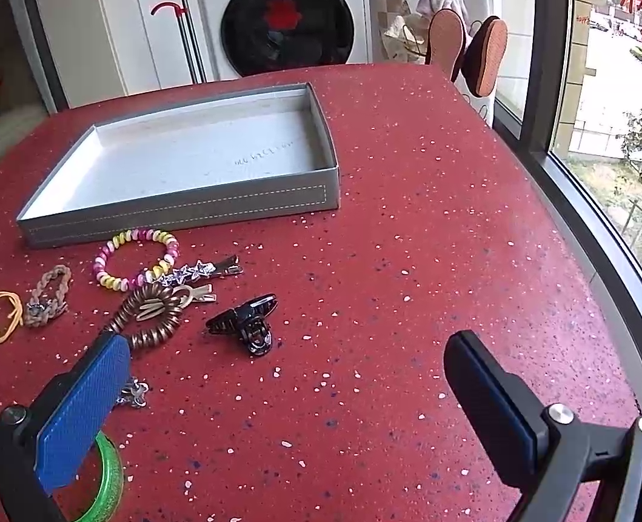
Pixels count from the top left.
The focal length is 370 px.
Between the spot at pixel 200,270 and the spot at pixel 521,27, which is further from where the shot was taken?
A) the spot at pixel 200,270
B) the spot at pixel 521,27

B

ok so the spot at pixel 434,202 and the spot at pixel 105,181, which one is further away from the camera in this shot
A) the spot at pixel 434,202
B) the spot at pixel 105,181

B

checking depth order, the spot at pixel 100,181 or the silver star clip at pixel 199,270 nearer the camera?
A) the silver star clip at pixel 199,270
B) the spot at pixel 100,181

A

